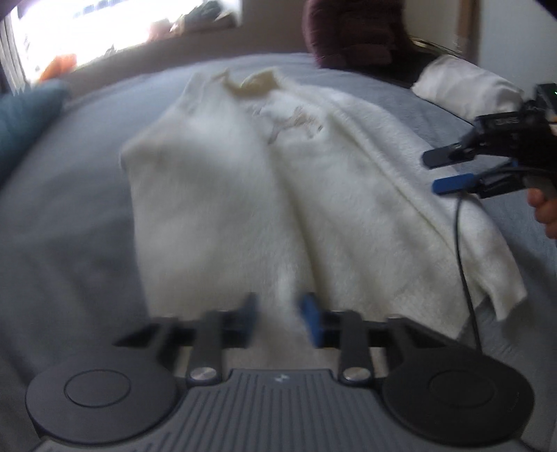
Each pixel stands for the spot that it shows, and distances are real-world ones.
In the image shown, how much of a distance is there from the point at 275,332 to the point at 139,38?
6.614 ft

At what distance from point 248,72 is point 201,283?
69.5 cm

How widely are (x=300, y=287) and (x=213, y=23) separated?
180.0cm

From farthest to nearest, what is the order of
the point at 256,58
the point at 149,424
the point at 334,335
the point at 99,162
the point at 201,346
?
1. the point at 256,58
2. the point at 99,162
3. the point at 334,335
4. the point at 201,346
5. the point at 149,424

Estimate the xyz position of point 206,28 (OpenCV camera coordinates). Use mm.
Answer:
(-468, -1323, 1188)

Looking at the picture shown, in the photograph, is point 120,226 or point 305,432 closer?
point 305,432

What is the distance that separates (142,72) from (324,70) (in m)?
1.11

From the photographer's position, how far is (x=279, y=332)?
13.6 centimetres

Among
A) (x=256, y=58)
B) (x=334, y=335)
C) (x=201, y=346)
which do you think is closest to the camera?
(x=201, y=346)

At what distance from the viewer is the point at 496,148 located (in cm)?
17.9

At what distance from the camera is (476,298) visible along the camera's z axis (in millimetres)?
155

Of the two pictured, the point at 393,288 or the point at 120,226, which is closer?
the point at 393,288

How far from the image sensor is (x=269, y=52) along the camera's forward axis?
54.33 inches

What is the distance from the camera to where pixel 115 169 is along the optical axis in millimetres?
298

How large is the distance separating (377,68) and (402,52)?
0.514ft

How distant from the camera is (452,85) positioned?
475mm

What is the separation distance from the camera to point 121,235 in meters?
0.22

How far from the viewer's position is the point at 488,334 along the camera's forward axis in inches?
5.48

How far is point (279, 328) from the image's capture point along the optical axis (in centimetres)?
13.7

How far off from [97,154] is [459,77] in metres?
0.82

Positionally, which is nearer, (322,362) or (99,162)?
(322,362)

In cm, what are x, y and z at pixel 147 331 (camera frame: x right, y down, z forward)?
(-4.7, 3.3, 8.0)

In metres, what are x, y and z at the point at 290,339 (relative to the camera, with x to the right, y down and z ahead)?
(0.005, 0.054, 0.135)
